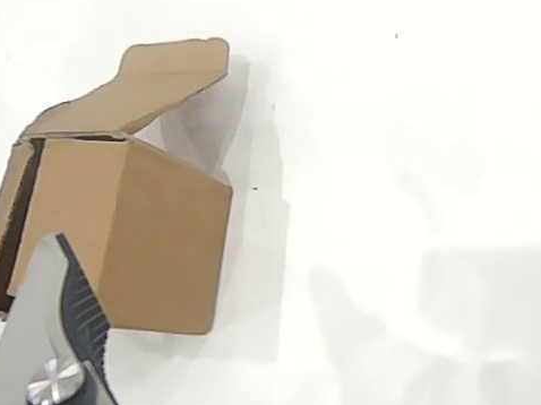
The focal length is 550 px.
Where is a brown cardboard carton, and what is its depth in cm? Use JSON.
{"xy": [145, 222], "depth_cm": 24.7}
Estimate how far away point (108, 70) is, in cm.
36.0
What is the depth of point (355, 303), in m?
0.260
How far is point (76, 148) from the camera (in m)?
0.250
